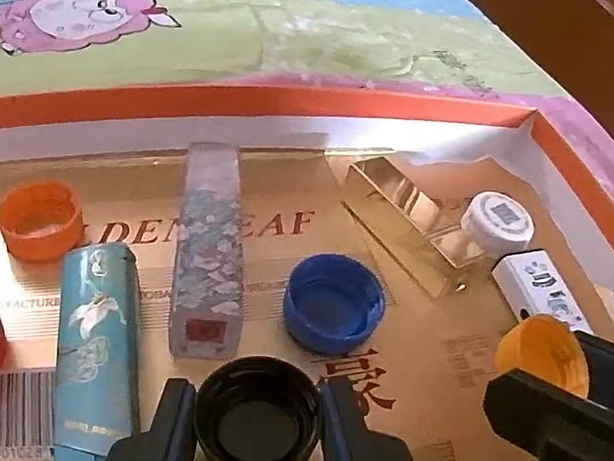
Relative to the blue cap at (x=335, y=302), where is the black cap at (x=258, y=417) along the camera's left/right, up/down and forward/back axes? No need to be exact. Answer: 24mm to the left, 26mm down and 33mm back
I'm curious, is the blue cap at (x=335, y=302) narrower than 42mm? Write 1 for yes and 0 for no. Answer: 1
